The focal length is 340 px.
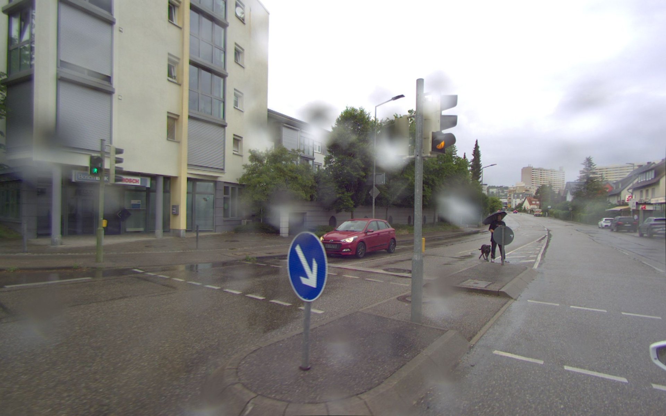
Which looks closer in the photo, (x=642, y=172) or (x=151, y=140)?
(x=151, y=140)

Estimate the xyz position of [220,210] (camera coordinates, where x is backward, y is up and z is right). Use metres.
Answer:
(-19.98, 0.00, -6.76)

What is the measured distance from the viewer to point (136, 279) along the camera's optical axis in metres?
17.3

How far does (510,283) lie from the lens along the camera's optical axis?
7482 mm

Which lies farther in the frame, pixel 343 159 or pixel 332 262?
pixel 343 159

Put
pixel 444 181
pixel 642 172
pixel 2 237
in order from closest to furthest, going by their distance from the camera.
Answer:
1. pixel 2 237
2. pixel 444 181
3. pixel 642 172

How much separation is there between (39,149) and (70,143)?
99cm

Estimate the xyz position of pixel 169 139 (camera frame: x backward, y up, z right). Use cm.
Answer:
(-1648, 331, -802)

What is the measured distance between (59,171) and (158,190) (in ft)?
12.9

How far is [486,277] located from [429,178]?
23247mm

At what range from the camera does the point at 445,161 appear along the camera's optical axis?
31355 mm

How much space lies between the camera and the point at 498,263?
10384mm

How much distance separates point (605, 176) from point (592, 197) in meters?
6.84

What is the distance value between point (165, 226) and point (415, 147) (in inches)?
673

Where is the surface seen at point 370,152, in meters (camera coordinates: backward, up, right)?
(-20.95, 3.43, 2.18)

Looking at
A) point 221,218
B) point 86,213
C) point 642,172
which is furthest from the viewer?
point 642,172

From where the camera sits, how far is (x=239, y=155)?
21.8m

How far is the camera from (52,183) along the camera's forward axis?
40.9 feet

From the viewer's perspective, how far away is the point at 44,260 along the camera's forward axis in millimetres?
9844

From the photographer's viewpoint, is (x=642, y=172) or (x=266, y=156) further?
(x=642, y=172)

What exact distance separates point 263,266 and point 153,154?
8.59m

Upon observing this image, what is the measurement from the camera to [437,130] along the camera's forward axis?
184 inches

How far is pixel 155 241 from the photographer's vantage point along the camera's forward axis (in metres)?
15.0
